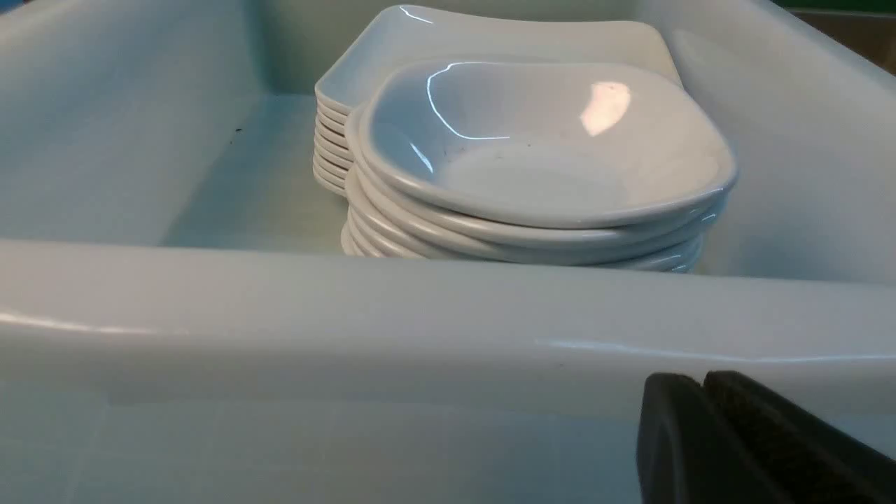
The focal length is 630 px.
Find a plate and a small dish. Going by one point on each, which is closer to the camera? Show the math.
Plate: at (415, 33), depth ≈ 48.4 cm
Small dish: at (540, 145), depth ≈ 25.7 cm
Compare the depths: 25.7 < 48.4
Closer to the camera: small dish
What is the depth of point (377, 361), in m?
0.132
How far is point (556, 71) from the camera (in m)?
0.260
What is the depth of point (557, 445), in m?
0.163
